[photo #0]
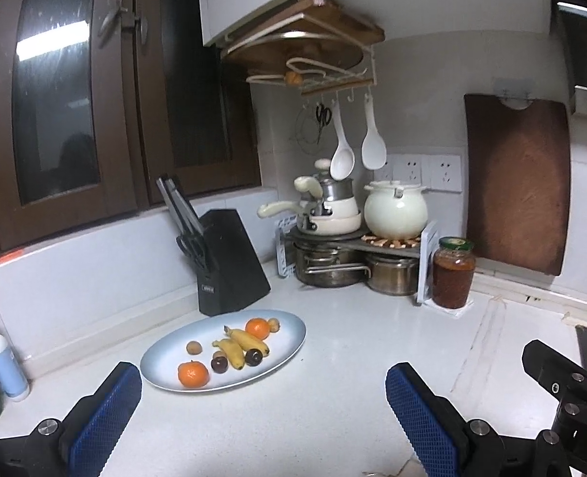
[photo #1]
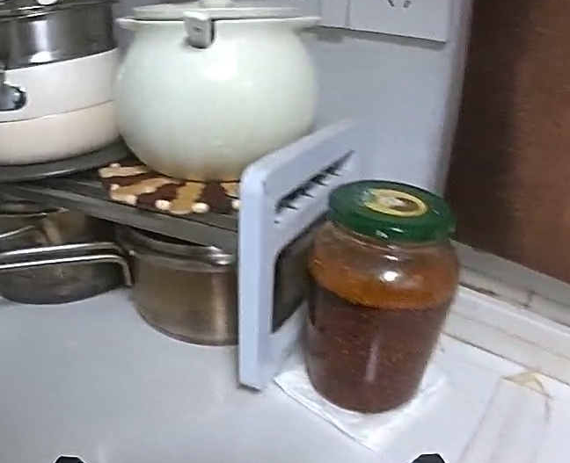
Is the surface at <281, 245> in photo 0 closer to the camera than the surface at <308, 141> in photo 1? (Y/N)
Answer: N
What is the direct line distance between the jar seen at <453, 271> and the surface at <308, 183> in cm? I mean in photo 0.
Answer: approximately 36 cm
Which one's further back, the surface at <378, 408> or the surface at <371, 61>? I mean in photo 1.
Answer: the surface at <371, 61>
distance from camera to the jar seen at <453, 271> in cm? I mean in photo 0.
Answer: approximately 57 cm
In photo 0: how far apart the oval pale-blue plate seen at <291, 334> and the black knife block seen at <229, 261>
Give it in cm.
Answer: approximately 21 cm
